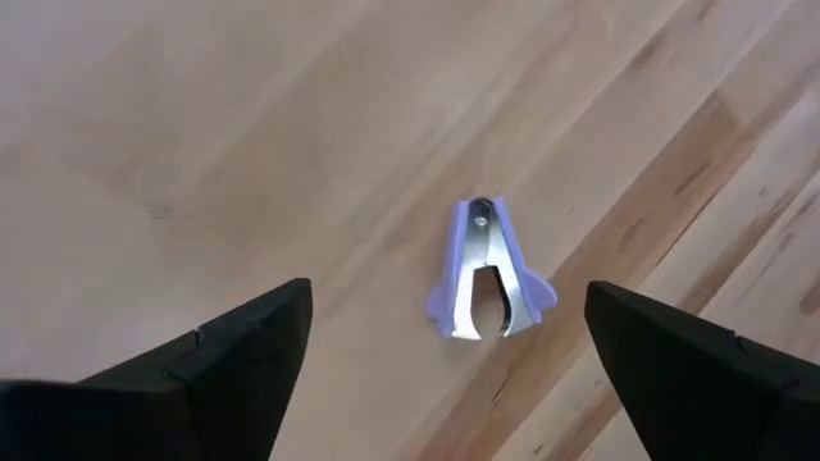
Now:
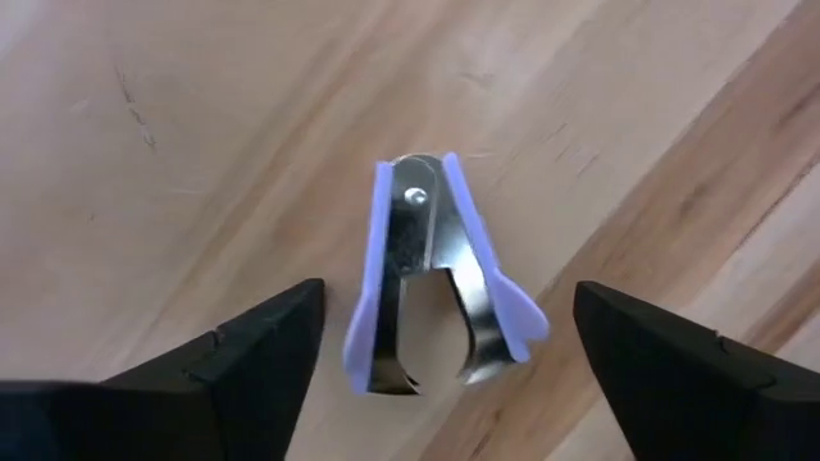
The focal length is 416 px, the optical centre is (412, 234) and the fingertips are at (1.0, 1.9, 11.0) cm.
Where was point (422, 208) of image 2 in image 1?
[482, 229]
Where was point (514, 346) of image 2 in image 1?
[533, 313]
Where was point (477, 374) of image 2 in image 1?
[510, 330]
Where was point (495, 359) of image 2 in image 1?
[521, 320]
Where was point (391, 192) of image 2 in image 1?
[467, 219]
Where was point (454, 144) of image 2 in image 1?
[497, 190]
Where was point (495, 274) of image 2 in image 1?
[523, 269]
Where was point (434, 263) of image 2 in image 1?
[487, 262]
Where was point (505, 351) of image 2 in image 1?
[528, 316]
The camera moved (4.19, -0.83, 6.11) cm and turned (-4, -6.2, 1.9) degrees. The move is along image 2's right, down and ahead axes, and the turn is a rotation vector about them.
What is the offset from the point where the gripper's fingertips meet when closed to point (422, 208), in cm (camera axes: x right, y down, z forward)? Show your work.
Same point in image 1: (482, 229)
Lens distortion: small
Without the rotation = (482, 229) rotated by (4, 6.2, -1.9) degrees = (529, 196)
Disparity in x = 529 - 422 = 107 px
Pixels from centre = 529 - 412 = 117 px
Depth = (focal length * move right - pixels from centre * move ahead) / disparity = (416 * 4.19 - 117 * 6.11) / 107 = (1743.04 - 714.87) / 107 = 1028.17 / 107 = 9.6 cm
Right of the camera = (x - centre x) * depth / focal length = (422 - 412) * 9.6 / 416 = 0.2 cm
Down from the camera = (y - centre y) * depth / focal length = (208 - 234) * 9.6 / 416 = -0.6 cm
From the fingertips = (right, down, depth) - fingertips = (0.2, -0.6, 9.6) - (1.0, 1.9, 11.0) = (-0.8, -2.5, -1.4) cm
Would closing now pinch that exact spot? no
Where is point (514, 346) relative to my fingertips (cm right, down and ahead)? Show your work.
Same point in image 1: (533, 313)
Lens distortion: small
Without the rotation = (533, 313) rotated by (4, 6.2, -1.9) degrees = (584, 281)
Disparity in x = 584 - 514 = 70 px
Pixels from centre = 584 - 412 = 172 px
Depth = (focal length * move right - pixels from centre * move ahead) / disparity = (416 * 4.19 - 172 * 6.11) / 70 = (1743.04 - 1050.92) / 70 = 692.12 / 70 = 9.9 cm
Right of the camera = (x - centre x) * depth / focal length = (514 - 412) * 9.9 / 416 = 2.4 cm
Down from the camera = (y - centre y) * depth / focal length = (346 - 234) * 9.9 / 416 = 2.7 cm
From the fingertips = (right, down, depth) - fingertips = (2.4, 2.7, 9.9) - (1.0, 1.9, 11.0) = (1.4, 0.8, -1.1) cm
Would closing now pinch that exact spot? yes
